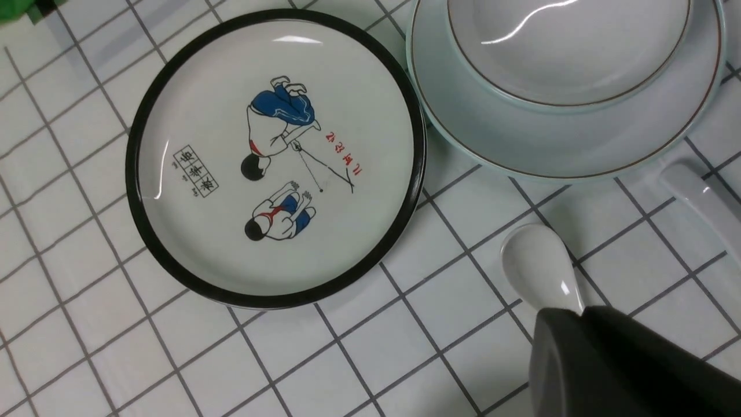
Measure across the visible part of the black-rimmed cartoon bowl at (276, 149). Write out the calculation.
Physical span: about 18.6 cm
Edges: (126, 159), (425, 159)
Apparent span = 425 - 126 = 299 px
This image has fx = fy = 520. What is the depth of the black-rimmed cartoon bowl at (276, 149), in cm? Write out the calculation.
Depth = focal length * physical span / apparent span = 520 * 18.6 / 299 = 32.3 cm
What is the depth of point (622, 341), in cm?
10.0
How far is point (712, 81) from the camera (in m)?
0.291
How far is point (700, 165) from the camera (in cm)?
30.2
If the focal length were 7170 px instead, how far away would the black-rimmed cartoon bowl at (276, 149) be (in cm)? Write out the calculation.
Depth = focal length * physical span / apparent span = 7170 * 18.6 / 299 = 446.0 cm
